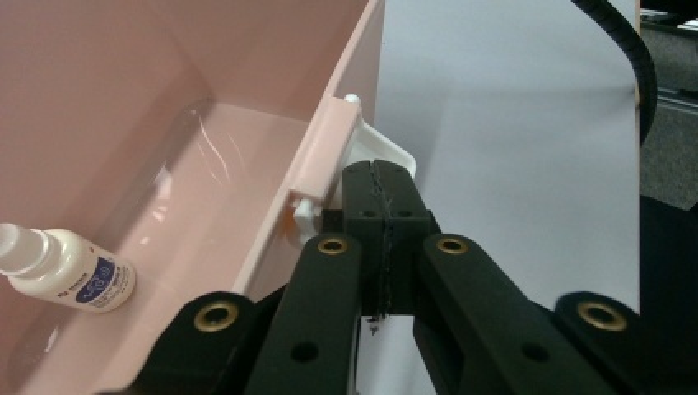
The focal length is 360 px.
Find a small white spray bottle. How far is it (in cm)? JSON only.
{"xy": [68, 269], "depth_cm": 15.8}
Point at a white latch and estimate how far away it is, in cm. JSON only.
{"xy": [394, 153], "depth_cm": 10.8}
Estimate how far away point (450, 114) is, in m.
0.27
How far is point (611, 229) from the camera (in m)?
0.22
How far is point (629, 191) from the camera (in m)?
0.23
